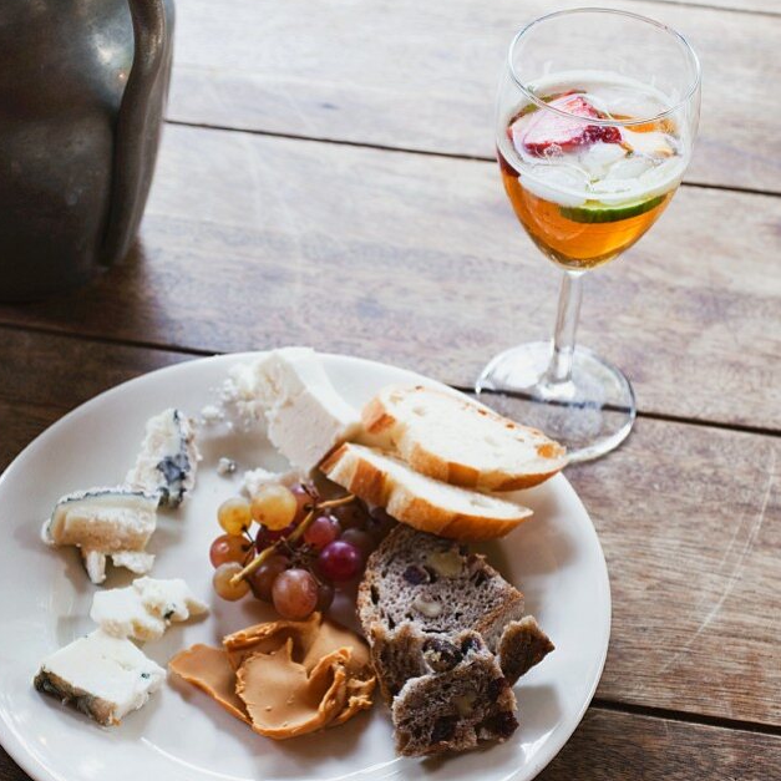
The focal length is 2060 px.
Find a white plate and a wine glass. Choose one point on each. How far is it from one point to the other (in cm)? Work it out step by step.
White plate: at (184, 728), depth ≈ 78.6 cm
Wine glass: at (587, 196), depth ≈ 83.8 cm
Difference in the image plane ≈ 26.3 cm
Depth difference = 83.8 - 78.6 = 5.2 cm
Straight-line distance = sqrt(difference in the image plane^2 + depth difference^2) = sqrt(26.3^2 + 5.2^2) = 26.8 cm
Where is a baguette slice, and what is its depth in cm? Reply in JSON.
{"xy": [420, 496], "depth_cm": 82.2}
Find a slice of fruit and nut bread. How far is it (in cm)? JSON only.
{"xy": [440, 608], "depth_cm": 80.0}
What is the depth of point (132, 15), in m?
0.859
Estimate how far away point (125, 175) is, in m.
0.923
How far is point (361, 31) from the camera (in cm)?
113.0
